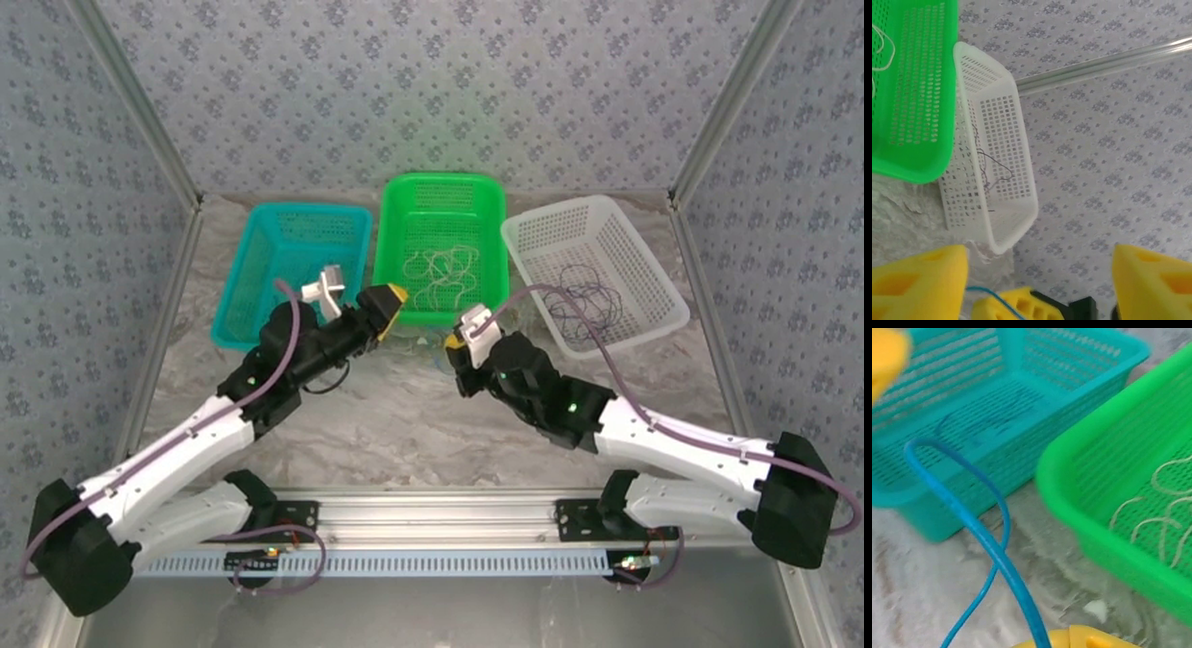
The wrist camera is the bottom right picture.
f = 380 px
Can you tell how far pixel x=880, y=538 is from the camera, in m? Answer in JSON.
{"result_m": 0.388}
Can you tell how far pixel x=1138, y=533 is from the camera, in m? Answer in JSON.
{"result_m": 0.359}
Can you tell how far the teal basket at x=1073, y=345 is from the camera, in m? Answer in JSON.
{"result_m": 0.503}
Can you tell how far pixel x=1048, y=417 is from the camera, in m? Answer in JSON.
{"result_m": 0.338}
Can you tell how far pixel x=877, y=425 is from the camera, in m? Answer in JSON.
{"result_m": 0.491}
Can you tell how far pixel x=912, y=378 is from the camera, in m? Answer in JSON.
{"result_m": 0.500}
